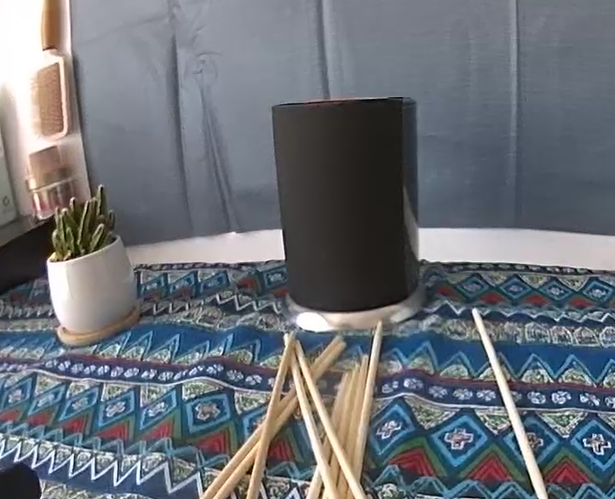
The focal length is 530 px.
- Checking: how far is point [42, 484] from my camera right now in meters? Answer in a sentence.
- Point [42, 484] sits about 0.250 meters away.
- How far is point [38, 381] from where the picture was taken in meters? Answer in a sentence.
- I'd estimate 0.369 meters.
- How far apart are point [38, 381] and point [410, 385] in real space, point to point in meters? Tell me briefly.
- 0.288 meters or so.
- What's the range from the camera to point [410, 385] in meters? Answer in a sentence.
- I'd say 0.289 meters.
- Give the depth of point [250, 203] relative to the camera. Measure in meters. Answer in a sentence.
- That's 0.656 meters.
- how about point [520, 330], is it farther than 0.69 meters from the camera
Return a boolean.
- False
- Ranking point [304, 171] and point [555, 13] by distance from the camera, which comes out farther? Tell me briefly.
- Farther: point [555, 13]
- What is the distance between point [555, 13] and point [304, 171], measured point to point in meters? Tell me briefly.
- ~0.334 meters
